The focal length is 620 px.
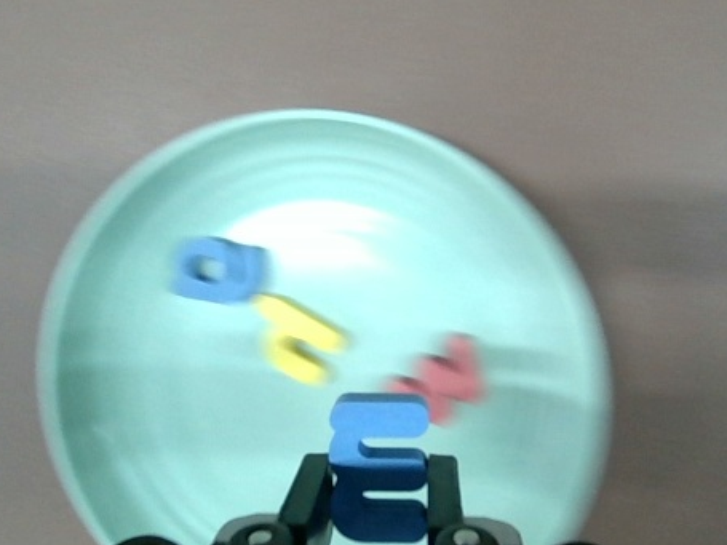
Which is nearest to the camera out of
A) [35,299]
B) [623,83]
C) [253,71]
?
[623,83]

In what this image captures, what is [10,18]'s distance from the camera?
0.835 ft

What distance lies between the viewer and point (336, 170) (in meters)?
0.224

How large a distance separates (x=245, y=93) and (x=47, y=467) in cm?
17.8

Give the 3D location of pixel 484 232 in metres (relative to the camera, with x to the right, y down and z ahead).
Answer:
(0.043, -0.014, 0.214)

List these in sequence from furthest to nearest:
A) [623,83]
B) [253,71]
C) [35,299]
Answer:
[35,299] → [253,71] → [623,83]

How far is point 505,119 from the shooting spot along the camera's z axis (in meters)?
0.224

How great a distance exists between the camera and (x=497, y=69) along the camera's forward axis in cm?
22.3

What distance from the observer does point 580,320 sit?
0.200 m

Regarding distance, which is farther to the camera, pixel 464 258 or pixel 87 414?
pixel 87 414

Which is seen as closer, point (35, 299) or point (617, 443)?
point (617, 443)

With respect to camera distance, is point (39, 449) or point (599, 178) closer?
point (599, 178)

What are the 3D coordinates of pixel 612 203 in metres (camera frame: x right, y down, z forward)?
(0.091, -0.025, 0.220)

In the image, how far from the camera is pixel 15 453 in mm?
275

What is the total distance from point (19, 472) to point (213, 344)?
0.109m

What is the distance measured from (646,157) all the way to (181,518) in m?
0.226

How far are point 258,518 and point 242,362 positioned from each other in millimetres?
121

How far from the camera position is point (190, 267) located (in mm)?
240

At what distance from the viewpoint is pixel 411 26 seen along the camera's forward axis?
22.7 centimetres

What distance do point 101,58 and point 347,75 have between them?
0.320ft

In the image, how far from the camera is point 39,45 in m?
0.253

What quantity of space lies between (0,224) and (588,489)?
259mm

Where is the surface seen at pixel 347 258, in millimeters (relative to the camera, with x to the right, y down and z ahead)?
(-6, -5, 234)
